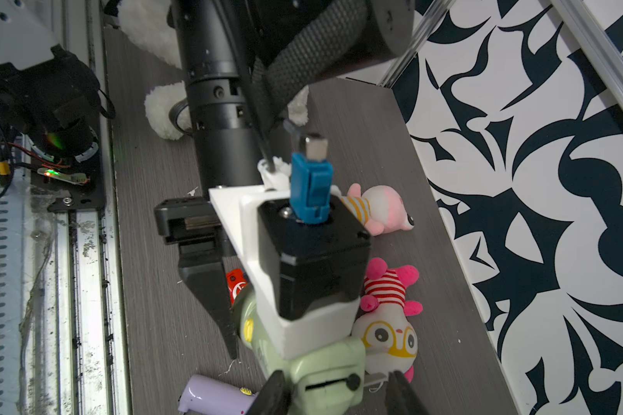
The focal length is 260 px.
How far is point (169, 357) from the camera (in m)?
0.35
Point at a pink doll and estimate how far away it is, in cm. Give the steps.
Location: (384, 330)
Endpoints: (379, 372), (397, 268)
Size in pixels = sqrt((397 - 379)^2 + (372 - 268)^2) = 106 px
Physical size ≈ 17.7 cm
Depth = focal length * physical size / size in pixels = 260 * 17.7 / 106 = 43.4 cm
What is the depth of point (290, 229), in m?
0.08
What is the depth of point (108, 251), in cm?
36.1
